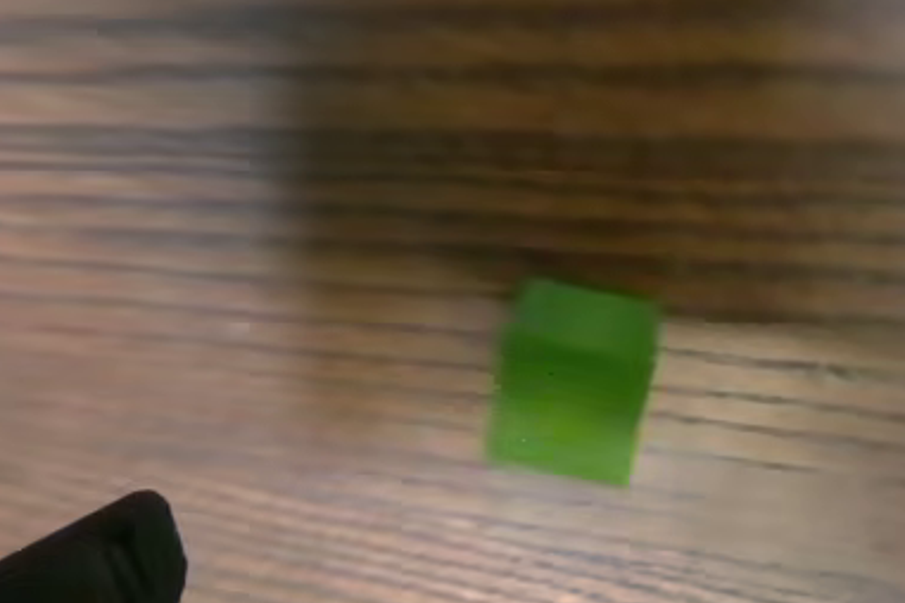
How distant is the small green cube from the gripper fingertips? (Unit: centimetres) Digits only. 3.4
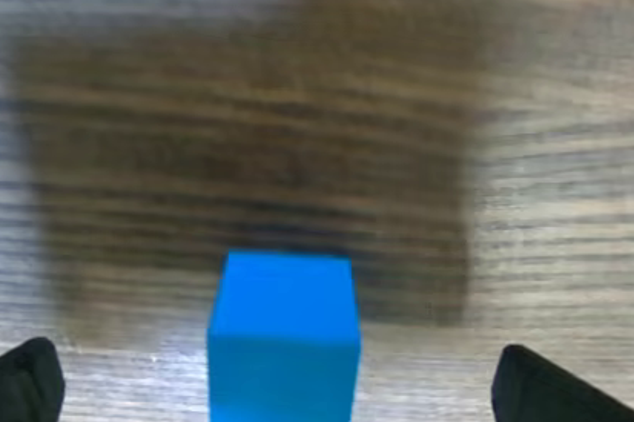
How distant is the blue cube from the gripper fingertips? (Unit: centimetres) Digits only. 1.8
